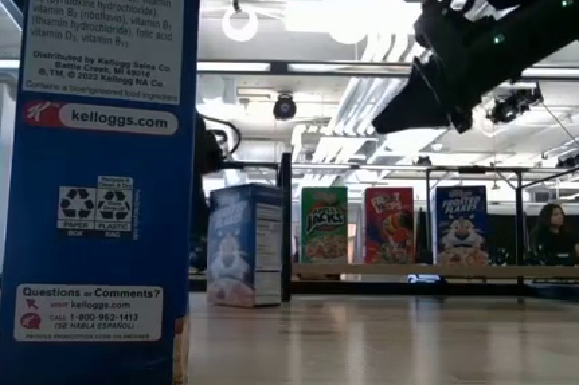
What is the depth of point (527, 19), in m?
0.406
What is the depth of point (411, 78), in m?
0.450
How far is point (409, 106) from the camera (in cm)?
45.6
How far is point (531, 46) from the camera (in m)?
0.411
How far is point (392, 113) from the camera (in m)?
0.466
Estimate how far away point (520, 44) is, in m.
0.410
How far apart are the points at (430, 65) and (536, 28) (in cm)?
9.4
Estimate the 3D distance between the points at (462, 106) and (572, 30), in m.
0.121
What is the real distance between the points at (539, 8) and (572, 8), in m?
0.026
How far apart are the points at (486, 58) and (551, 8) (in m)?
0.064
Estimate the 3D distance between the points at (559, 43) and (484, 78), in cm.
7.0
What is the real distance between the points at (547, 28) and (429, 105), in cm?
11.7
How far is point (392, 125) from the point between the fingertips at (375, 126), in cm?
1.9
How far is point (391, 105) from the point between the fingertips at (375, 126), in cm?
3.0
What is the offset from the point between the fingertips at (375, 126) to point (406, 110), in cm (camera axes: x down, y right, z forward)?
-0.9, 2.4, -3.3
